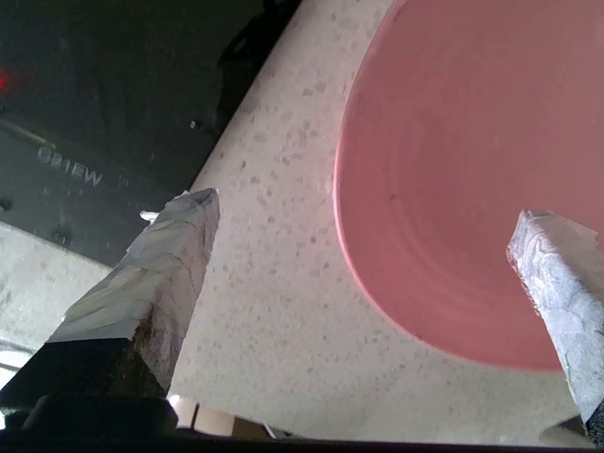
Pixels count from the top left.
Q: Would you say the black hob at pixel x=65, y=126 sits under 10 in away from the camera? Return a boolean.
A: true
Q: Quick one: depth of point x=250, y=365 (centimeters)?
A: Point x=250, y=365 sits about 25.0 cm away.
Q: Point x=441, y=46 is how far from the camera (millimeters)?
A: Close to 131 mm.
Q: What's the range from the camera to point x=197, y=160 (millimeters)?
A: Looks like 165 mm.
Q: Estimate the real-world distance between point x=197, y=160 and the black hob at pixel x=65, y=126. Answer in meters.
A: About 0.047 m.
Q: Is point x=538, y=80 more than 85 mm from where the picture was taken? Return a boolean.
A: true
